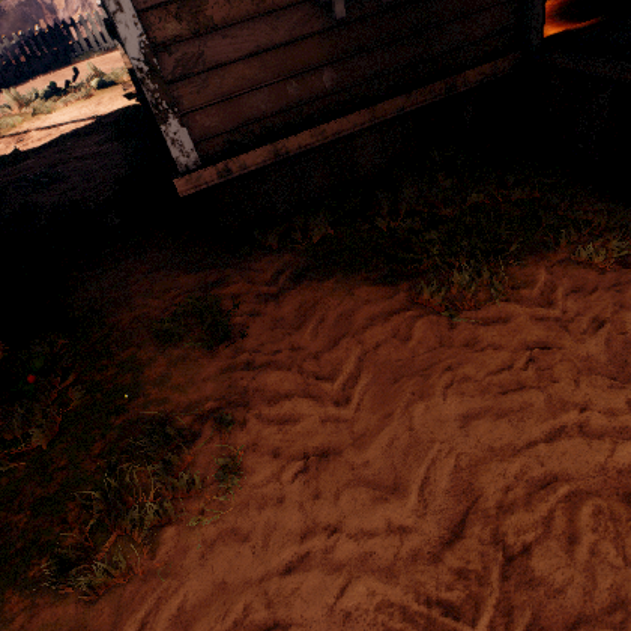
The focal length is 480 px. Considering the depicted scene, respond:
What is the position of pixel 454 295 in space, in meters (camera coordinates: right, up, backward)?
(0.93, 0.13, -3.17)

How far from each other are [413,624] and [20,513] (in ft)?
7.18

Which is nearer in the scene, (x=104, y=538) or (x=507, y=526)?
(x=507, y=526)

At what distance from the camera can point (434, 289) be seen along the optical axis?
3.18 meters

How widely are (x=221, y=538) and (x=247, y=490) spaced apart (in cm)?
25

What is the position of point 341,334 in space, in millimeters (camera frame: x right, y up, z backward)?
(179, -134, -3186)

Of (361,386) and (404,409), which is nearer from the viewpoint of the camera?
(404,409)

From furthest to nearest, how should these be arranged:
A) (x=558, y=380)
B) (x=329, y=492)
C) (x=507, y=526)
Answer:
1. (x=558, y=380)
2. (x=329, y=492)
3. (x=507, y=526)

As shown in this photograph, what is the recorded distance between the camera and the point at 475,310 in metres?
3.03

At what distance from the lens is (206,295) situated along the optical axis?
3824 millimetres

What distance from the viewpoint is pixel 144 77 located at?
3451mm

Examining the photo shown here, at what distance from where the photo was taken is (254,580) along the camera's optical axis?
2065mm

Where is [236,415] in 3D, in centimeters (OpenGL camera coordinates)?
(-46, -59, -282)

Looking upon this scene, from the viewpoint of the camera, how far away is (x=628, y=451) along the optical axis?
85.0 inches

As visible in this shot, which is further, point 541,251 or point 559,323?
point 541,251

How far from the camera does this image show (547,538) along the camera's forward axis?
198cm

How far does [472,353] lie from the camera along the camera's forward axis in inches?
108

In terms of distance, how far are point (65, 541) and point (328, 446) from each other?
4.66 feet

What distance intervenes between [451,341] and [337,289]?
3.27 feet

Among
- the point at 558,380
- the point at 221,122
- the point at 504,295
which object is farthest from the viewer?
the point at 221,122

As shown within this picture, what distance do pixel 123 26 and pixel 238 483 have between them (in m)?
2.95

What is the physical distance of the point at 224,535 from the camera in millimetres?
2276

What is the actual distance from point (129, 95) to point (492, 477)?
910 centimetres
